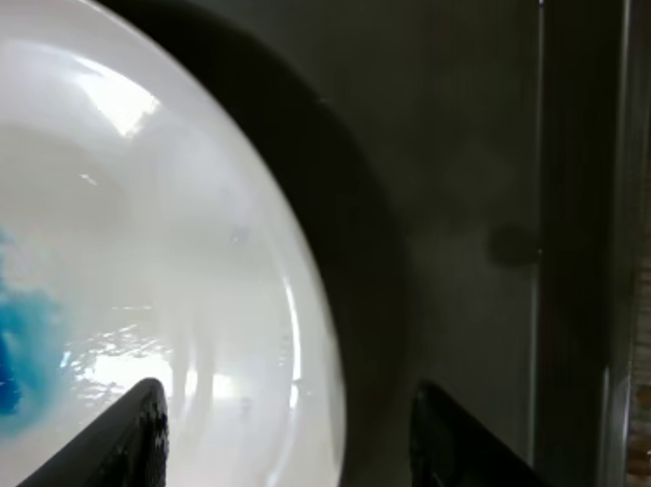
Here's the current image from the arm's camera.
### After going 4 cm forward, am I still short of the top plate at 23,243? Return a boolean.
true

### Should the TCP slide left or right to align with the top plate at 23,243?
Left, as far as I can tell.

